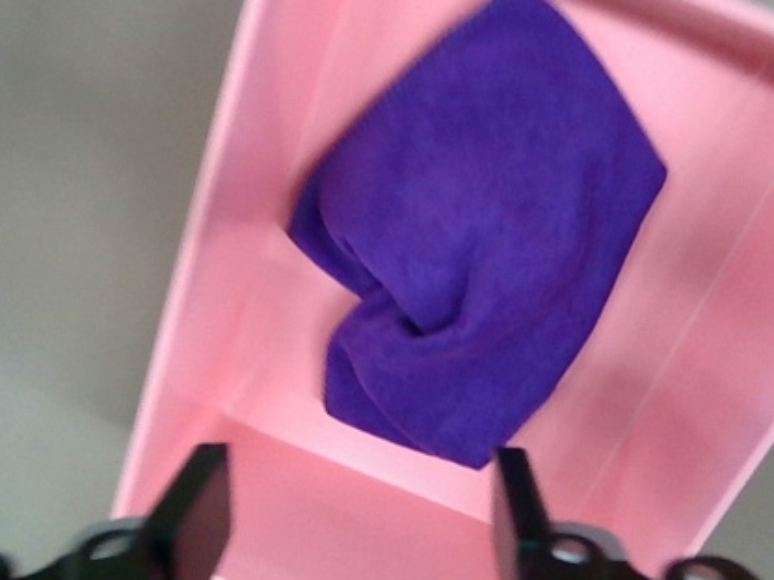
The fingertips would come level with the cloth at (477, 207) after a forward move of 181 mm.
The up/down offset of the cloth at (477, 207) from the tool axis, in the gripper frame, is 45 mm up.
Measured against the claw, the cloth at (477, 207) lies right.
